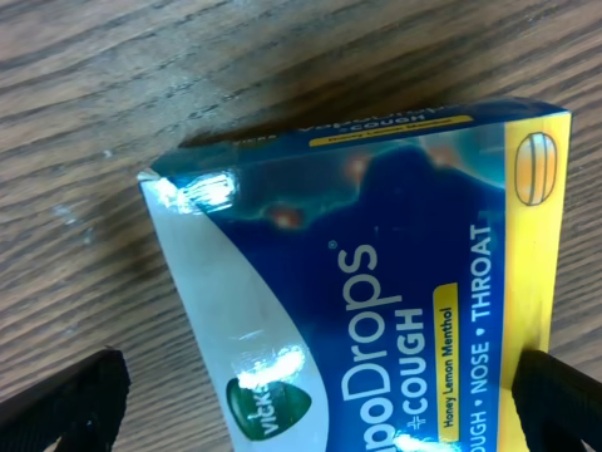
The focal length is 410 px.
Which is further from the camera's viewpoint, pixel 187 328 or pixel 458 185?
pixel 187 328

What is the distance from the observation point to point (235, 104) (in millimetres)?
96

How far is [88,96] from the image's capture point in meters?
0.095

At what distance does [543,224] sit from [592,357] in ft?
0.270

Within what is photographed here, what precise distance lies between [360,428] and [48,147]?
101 millimetres

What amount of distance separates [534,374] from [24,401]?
0.097 m

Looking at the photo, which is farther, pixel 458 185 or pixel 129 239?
pixel 129 239

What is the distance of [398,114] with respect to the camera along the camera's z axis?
0.089 m

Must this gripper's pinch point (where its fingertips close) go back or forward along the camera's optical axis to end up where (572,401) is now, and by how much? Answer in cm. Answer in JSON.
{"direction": "back", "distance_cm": 2.4}

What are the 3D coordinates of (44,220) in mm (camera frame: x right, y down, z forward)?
(-66, -1, 107)

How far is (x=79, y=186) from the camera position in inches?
4.08

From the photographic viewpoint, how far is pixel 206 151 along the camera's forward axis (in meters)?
0.088

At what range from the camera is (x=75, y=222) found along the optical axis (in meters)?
0.107

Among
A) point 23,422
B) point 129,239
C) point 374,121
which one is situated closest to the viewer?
point 23,422

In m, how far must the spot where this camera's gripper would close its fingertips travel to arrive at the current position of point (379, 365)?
0.015

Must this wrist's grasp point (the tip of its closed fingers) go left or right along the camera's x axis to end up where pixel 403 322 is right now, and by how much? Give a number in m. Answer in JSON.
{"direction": "right", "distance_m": 0.019}

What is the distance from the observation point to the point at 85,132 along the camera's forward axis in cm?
9.8

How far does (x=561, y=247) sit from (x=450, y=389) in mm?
54

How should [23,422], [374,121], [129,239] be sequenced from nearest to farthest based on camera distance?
[23,422], [374,121], [129,239]

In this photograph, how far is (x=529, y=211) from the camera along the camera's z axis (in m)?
0.078

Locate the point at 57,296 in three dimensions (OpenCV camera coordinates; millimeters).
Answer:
(-69, 20, 116)

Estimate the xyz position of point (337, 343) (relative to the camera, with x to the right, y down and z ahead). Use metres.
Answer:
(0.008, 0.025, 0.087)

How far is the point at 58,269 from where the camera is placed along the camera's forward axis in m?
0.113

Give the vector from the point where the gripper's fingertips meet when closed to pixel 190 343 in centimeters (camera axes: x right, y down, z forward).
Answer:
(-3.6, 0.1, 2.8)

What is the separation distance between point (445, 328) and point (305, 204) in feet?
0.138

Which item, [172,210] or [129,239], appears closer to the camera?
[172,210]
